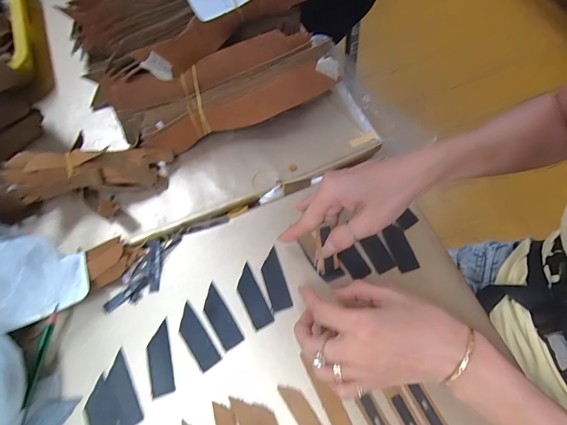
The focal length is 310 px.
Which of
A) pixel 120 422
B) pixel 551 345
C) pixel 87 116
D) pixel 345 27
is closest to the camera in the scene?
pixel 120 422

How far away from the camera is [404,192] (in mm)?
256

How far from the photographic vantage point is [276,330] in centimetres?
30.3

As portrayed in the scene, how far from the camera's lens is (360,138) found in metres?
0.387

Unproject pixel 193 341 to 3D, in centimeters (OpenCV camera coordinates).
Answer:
(-8.8, 12.6, 29.8)

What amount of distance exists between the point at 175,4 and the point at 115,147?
0.179 metres

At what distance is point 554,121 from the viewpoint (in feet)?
0.995

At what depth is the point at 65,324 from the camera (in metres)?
0.303

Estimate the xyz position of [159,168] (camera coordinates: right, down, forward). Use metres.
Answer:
(-0.150, -0.053, 0.369)

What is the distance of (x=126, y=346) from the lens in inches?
11.60

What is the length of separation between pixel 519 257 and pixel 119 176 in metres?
0.480

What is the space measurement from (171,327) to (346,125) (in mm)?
315

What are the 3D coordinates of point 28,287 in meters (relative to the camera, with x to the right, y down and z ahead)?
(-0.231, 0.068, 0.276)

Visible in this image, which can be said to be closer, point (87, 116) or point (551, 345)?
point (551, 345)

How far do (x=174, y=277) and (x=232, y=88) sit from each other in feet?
0.714

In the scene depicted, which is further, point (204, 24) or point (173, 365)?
point (204, 24)

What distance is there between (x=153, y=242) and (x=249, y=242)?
10.6 centimetres

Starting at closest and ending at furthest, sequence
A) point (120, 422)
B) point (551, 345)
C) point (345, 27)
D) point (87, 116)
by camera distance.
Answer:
point (120, 422), point (551, 345), point (87, 116), point (345, 27)

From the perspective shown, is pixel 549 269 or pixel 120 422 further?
pixel 549 269

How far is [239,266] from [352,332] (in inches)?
5.56

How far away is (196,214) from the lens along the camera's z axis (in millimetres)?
352

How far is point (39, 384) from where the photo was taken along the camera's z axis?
0.281 meters

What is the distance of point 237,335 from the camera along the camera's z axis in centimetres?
30.1
